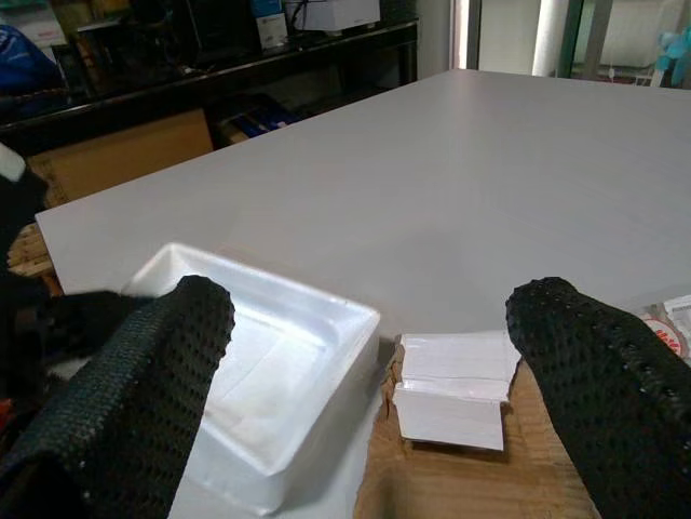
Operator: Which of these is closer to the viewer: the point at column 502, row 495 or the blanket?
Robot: I don't see any blanket in this image.
